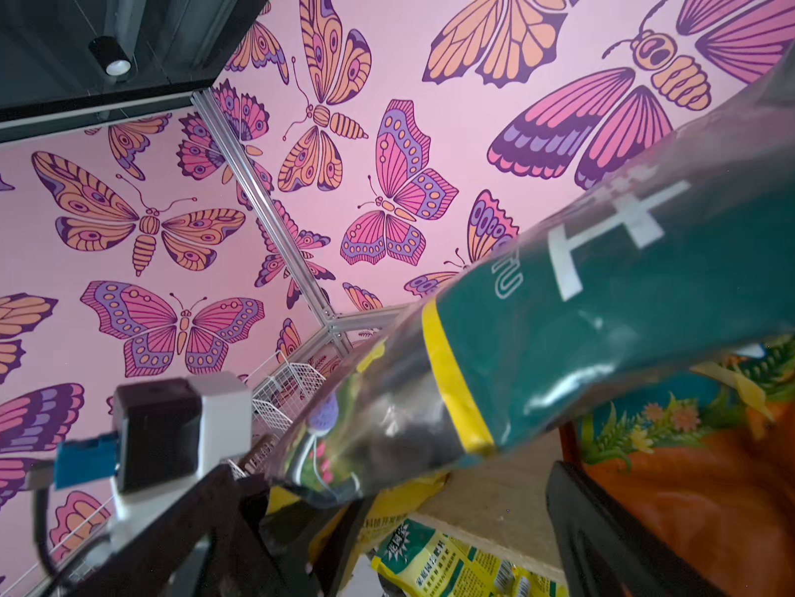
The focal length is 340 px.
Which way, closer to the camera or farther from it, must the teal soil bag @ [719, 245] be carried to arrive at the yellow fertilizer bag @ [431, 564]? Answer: farther
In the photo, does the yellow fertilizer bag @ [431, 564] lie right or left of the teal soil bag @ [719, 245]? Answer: left
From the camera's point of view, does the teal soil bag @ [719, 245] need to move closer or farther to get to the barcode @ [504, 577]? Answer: farther
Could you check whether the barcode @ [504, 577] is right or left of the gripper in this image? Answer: right
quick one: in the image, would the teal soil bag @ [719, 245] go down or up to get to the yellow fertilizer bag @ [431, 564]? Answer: down
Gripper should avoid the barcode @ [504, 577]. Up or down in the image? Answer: up
